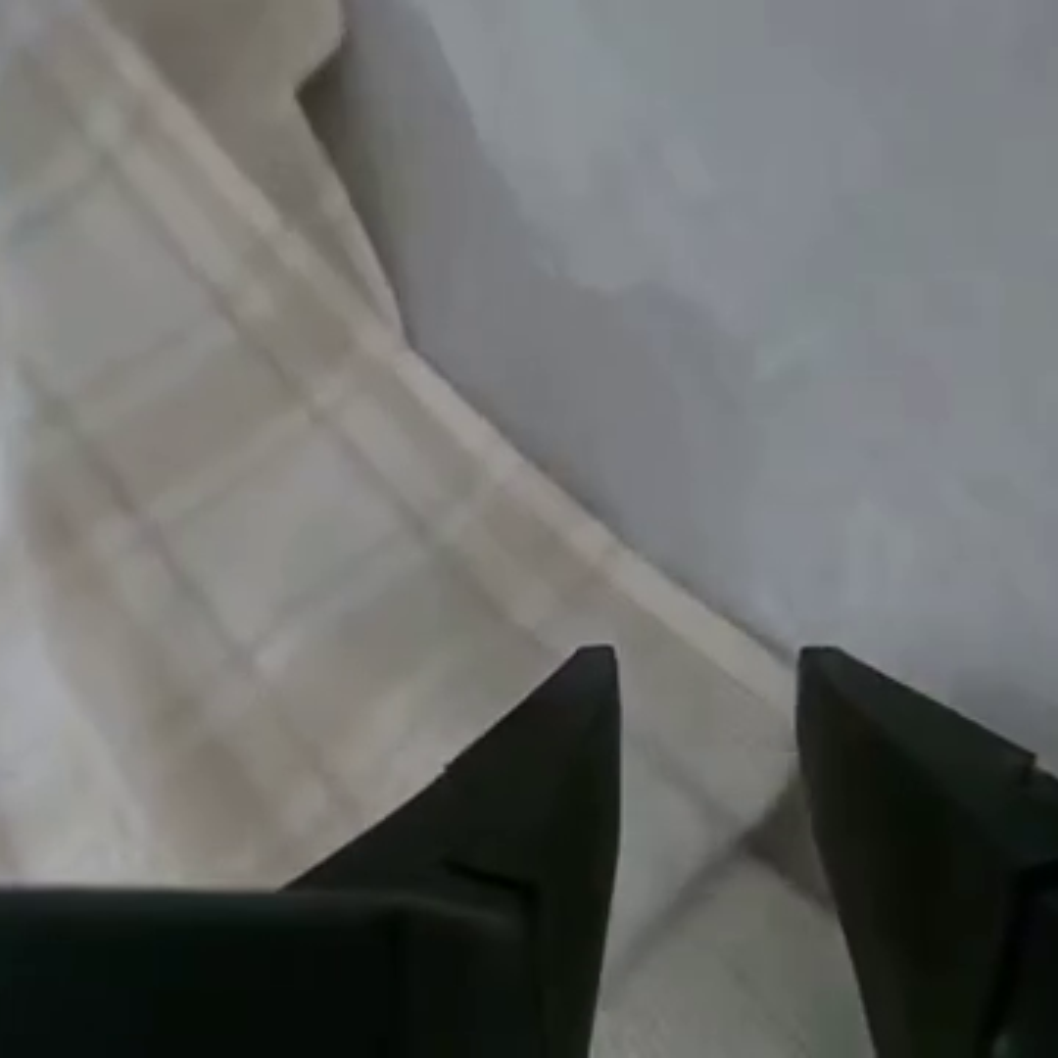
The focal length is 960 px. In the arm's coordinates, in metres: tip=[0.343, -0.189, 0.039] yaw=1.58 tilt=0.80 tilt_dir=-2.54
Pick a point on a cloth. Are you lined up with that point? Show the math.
Cloth: at (157, 577)
Spot straight below the gripper: (829, 733)
Gap right in the image ≈ -0.163 m
Gap up in the image ≈ 0.043 m
Image right, in the arm's axes = (cos(yaw), sin(yaw)) = (cos(1.58), sin(1.58)) = (-0.009, 1.000)
Image up, in the arm's axes = (-sin(yaw), cos(yaw)) = (-1.000, -0.009)
Move = gap right × image right + gap up × image up = -0.163 × (-0.009, 1.000) + 0.043 × (-1.000, -0.009) = (-0.042, -0.163) m
Target = tip + move = (0.343, -0.189) + (-0.042, -0.163) = (0.301, -0.352) m
Length of the move = √((-0.042)² + (-0.163)²) = 0.168 m
Lined up (within 0.02 m)? 0.168 ≥ 0.02, so no
